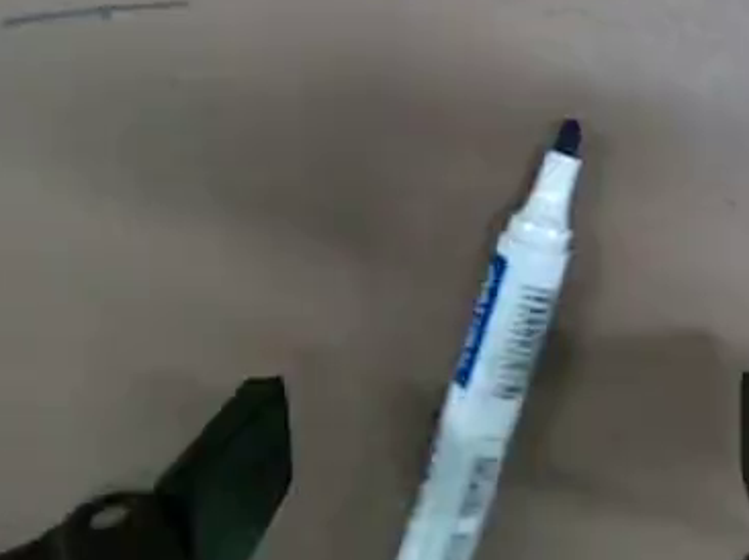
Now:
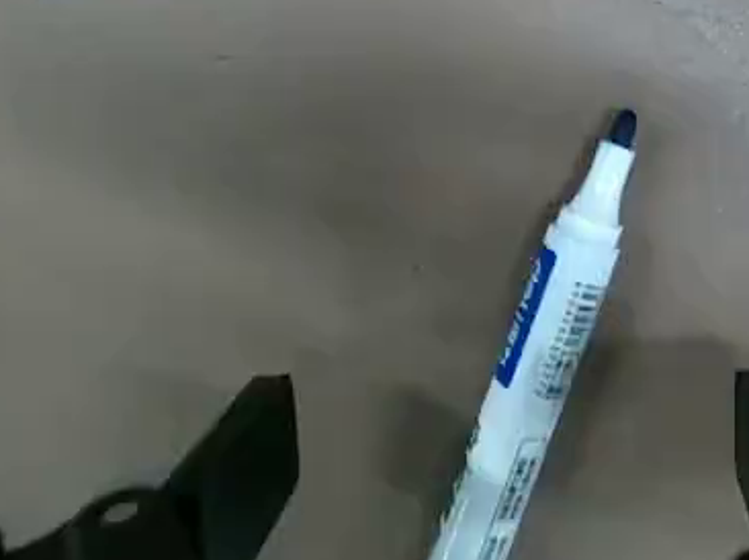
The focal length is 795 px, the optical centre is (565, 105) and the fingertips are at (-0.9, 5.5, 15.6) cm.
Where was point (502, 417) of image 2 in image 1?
[461, 418]
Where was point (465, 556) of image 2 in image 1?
[433, 552]
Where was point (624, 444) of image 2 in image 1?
[583, 437]
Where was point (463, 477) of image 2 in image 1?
[428, 475]
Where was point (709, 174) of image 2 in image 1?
[654, 178]
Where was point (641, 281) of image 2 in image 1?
[593, 278]
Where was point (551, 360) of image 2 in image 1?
[507, 362]
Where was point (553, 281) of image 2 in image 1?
[505, 286]
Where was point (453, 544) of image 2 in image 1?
[421, 540]
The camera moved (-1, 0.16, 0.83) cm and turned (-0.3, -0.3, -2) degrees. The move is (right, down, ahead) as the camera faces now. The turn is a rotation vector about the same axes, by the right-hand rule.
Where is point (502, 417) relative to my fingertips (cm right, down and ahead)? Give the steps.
Match in image 1: (461, 418)
Lens distortion: small
Without the rotation = (461, 418) rotated by (0.3, 0.3, 2) degrees = (455, 409)
Disparity in x = 455 - 502 = -47 px
Pixels from centre = 455 - 565 = -110 px
Depth = (focal length · move right - pixels from centre · move ahead) / disparity = (795 · (-1) - (-110) · 0.83) / (-47) = (-795 - (-91.3)) / (-47) = -703.7 / (-47) = 15.0 cm
Right of the camera = (x - centre x) · depth / focal length = (502 - 565) · 15.0 / 795 = -1.2 cm
Down from the camera = (y - centre y) · depth / focal length = (417 - 105) · 15.0 / 795 = 5.9 cm
From the fingertips = (right, down, depth) - fingertips = (-1.2, 5.9, 15.0) - (-0.9, 5.5, 15.6) = (-0.3, 0.4, -0.6) cm
Between the fingers? yes
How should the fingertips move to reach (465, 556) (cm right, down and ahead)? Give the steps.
Match in image 1: (433, 552)
Lens distortion: small
Without the rotation = (433, 552) rotated by (0.3, 0.3, 2) degrees = (422, 541)
Disparity in x = 422 - 465 = -43 px
Pixels from centre = 422 - 565 = -143 px
Depth = (focal length · move right - pixels from centre · move ahead) / disparity = (795 · (-1) - (-143) · 0.83) / (-43) = (-795 - (-118.69)) / (-43) = -676.31 / (-43) = 15.7 cm
Right of the camera = (x - centre x) · depth / focal length = (465 - 565) · 15.7 / 795 = -2.0 cm
Down from the camera = (y - centre y) · depth / focal length = (556 - 105) · 15.7 / 795 = 8.9 cm
From the fingertips = (right, down, depth) - fingertips = (-2.0, 8.9, 15.7) - (-0.9, 5.5, 15.6) = (-1.1, 3.4, 0.1) cm
Between the fingers? no
